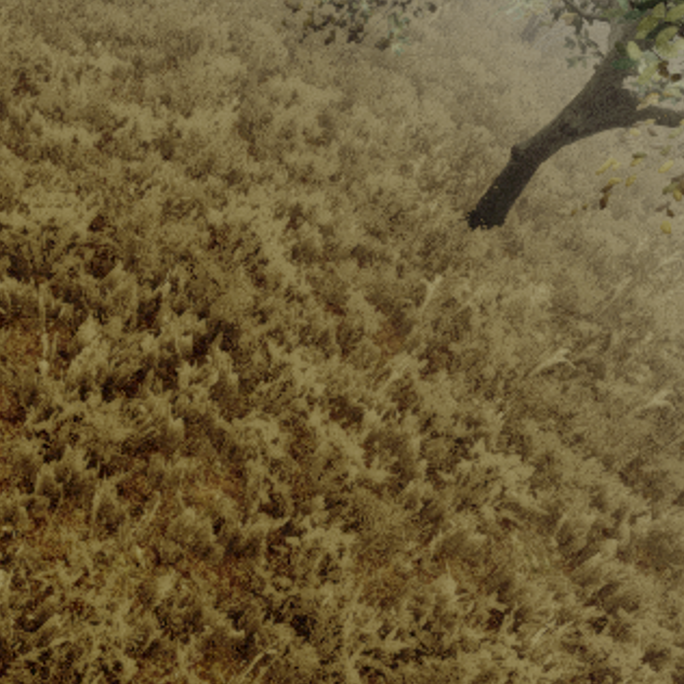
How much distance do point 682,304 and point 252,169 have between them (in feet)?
16.7

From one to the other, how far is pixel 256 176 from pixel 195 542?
3880 mm

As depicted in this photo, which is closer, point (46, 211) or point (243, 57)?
point (46, 211)

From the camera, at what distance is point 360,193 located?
7.09 metres

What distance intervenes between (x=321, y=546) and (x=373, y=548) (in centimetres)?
48

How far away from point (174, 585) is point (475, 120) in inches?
324

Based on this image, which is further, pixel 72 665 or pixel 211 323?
pixel 211 323

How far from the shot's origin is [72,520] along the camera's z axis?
393 cm

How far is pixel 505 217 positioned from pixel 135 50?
4576mm

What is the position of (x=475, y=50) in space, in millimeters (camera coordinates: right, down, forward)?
(2223, -4991, 11588)

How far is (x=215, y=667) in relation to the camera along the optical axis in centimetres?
383

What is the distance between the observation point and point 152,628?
3520 mm

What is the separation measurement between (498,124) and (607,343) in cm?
433

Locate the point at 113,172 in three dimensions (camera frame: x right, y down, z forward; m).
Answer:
(-1.88, -1.40, 5.39)

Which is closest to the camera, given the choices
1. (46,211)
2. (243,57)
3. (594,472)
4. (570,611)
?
(46,211)

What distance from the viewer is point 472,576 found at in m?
5.03

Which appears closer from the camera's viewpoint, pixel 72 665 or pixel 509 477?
pixel 72 665

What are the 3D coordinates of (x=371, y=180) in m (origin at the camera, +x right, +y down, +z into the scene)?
(0.27, -1.67, 6.96)

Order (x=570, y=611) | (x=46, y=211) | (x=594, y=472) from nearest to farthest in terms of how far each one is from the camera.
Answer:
1. (x=46, y=211)
2. (x=570, y=611)
3. (x=594, y=472)

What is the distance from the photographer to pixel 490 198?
7798mm

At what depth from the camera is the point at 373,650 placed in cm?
417

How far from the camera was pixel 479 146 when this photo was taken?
9738 mm

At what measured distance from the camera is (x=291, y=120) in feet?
24.8
